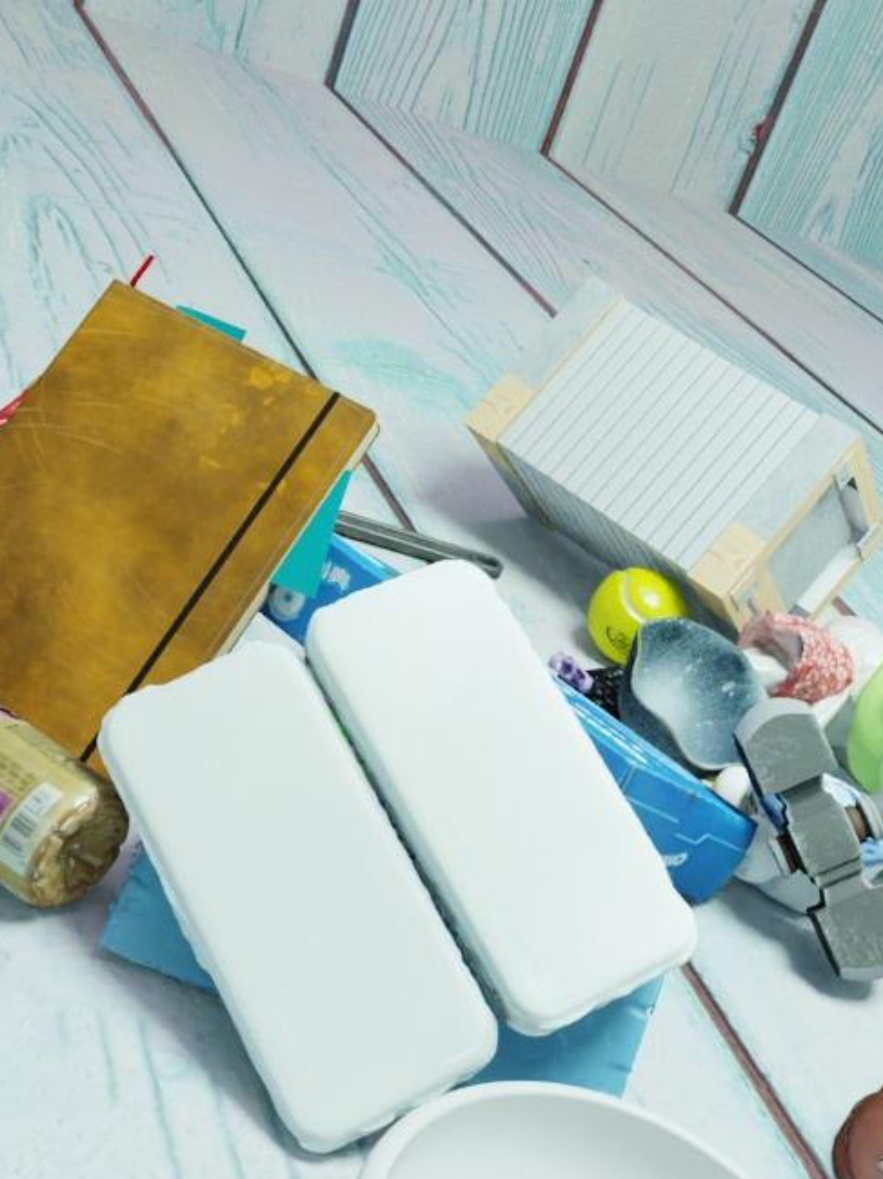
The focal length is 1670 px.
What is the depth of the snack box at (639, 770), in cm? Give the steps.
Endpoints: (276, 591), (722, 886)
True span: about 27.5 cm
Apparent span = sqrt((722 - 276)^2 + (886 - 591)^2) = 535 px
Depth = focal length * true span / apparent span = 1670 * 27.5 / 535 = 85.8 cm
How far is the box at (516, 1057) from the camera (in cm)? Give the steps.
Endpoints: (109, 911), (642, 1044)
True span: about 24.0 cm
Apparent span = sqrt((642 - 109)^2 + (1044 - 911)^2) = 549 px
Depth = focal length * true span / apparent span = 1670 * 24.0 / 549 = 73.0 cm
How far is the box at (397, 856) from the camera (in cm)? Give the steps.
Endpoints: (250, 641), (480, 1075)
True span: about 20.1 cm
Apparent span = sqrt((480 - 250)^2 + (1075 - 641)^2) = 491 px
Depth = focal length * true span / apparent span = 1670 * 20.1 / 491 = 68.4 cm
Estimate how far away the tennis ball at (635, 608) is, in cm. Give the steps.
Endpoints: (591, 638), (667, 579)
True span: about 6.4 cm
Apparent span = sqrt((667 - 591)^2 + (638 - 579)^2) = 96 px
Depth = focal length * true span / apparent span = 1670 * 6.4 / 96 = 111.3 cm
